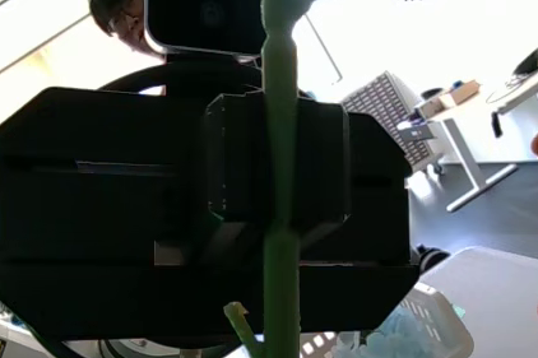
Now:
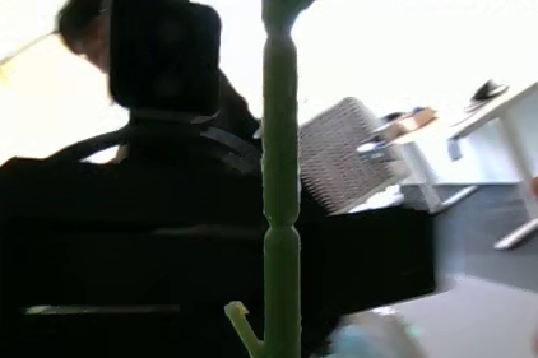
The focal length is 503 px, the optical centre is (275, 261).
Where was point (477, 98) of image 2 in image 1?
[521, 71]
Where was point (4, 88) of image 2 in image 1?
[42, 73]
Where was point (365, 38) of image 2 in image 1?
[403, 12]
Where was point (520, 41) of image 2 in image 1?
out of view
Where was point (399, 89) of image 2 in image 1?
[439, 64]
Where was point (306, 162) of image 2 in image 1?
hidden
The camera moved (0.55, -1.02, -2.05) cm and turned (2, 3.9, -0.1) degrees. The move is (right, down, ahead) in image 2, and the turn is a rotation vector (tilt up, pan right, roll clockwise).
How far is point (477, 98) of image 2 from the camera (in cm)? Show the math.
Match in image 1: (521, 71)
Lens distortion: small
With the camera's turn undone = (521, 71) rotated by (-2, -3.9, 0.1) degrees = (478, 97)
Parallax in x = 478 - 477 = 1 px, too small to triangulate
Estimated depth ~ 274.9 cm
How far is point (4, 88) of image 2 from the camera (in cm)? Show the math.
Match in image 1: (42, 73)
Lens distortion: small
With the camera's turn undone = (42, 73) rotated by (-2, -3.9, 0.1) degrees = (3, 86)
Parallax in y = 86 - 88 = -2 px, too small to triangulate
Estimated depth ~ 375.4 cm
